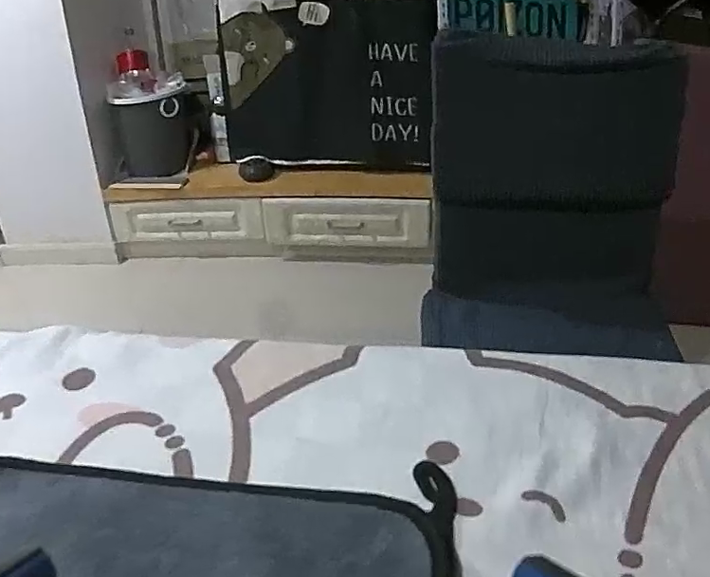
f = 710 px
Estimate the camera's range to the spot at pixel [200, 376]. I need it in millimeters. 478 millimeters
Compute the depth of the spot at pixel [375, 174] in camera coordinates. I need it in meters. 2.073 meters
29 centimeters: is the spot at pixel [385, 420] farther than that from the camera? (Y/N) Y
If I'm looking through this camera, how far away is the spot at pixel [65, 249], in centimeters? 221.8 centimeters
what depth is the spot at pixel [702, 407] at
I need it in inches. 17.0 inches
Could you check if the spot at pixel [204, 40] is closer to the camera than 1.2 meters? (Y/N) N
